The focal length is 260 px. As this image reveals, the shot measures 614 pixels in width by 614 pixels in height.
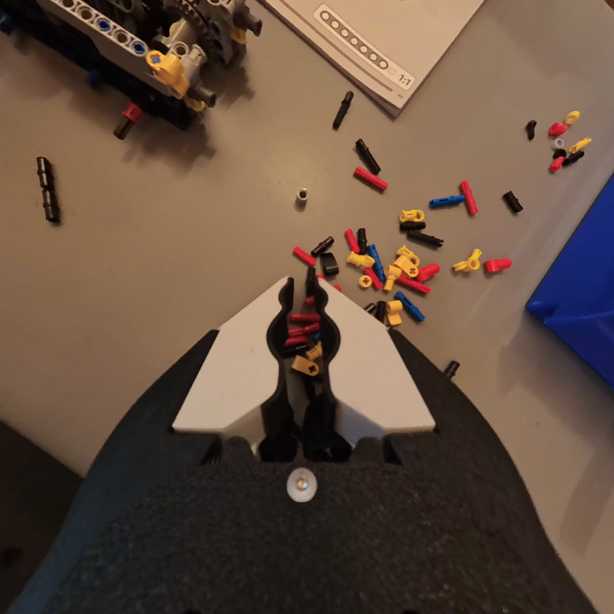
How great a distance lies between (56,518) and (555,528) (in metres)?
0.30

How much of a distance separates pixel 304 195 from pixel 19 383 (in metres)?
0.18

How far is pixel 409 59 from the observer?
17.8cm

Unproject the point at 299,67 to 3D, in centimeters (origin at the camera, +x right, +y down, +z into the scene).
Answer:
(-0.5, -15.6, 16.8)

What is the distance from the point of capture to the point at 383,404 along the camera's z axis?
69 millimetres

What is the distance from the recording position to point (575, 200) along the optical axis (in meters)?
0.20

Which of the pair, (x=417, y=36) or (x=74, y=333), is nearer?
(x=74, y=333)

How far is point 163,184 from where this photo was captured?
0.494ft

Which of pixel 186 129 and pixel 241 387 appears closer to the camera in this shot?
pixel 241 387

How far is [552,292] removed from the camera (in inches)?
6.62

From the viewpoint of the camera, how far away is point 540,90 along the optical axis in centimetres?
19.6

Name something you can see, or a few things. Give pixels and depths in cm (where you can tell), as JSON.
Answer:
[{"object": "long black connector", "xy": [48, 189], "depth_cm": 13.8}, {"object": "black pin", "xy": [310, 275]}]

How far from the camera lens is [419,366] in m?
0.08

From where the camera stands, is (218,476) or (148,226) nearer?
(218,476)

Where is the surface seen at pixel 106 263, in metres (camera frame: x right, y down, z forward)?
(-0.111, -0.024, 0.143)

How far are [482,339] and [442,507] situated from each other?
162 millimetres

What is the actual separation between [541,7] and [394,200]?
0.20 meters

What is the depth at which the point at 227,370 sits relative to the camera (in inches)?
3.10
